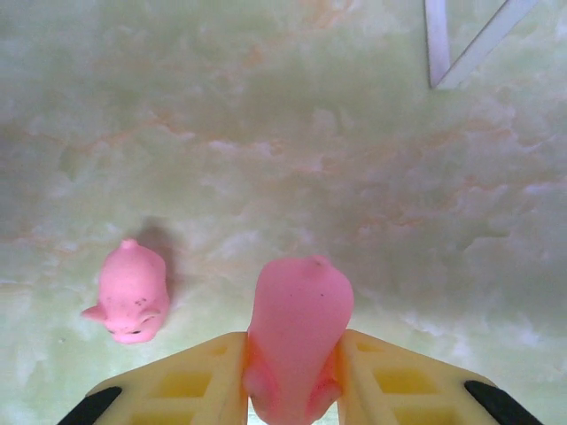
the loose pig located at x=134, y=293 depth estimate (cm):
15.6
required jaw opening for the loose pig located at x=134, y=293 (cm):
3.5
